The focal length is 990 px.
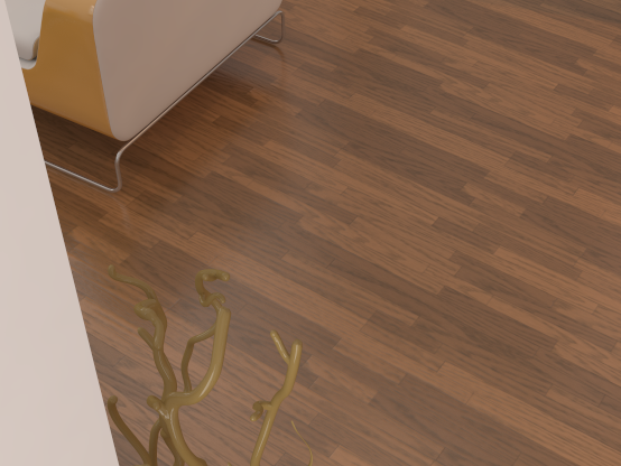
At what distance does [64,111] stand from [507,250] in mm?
1280

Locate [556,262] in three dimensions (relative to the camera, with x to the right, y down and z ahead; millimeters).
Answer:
(679, 82, 2714)

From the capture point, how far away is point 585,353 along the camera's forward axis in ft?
8.16

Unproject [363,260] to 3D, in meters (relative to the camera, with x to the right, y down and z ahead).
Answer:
(0.15, 0.08, 2.72)

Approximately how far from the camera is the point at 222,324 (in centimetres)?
111

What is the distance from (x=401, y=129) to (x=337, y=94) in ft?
0.87

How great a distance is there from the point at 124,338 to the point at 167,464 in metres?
0.39

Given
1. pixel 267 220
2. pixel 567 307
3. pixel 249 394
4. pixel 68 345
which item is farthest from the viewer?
pixel 267 220

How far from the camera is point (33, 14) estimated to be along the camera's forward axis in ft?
9.17

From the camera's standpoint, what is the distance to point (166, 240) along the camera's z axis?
109 inches

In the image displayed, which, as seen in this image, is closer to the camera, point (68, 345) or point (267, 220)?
point (68, 345)

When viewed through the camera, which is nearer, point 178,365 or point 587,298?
point 178,365

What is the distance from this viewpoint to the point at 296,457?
227cm

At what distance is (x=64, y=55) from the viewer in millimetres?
2610

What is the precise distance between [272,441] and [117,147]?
117cm

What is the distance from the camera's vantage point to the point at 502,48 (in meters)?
3.45

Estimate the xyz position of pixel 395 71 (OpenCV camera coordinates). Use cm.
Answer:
(29, -55, 335)

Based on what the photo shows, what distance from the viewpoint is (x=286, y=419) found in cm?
235

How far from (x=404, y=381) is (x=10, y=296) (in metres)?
1.88

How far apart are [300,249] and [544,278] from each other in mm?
669

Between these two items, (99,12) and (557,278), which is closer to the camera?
(99,12)

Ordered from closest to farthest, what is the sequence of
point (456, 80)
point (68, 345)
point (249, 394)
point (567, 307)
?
point (68, 345), point (249, 394), point (567, 307), point (456, 80)

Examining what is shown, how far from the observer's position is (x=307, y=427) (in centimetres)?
233
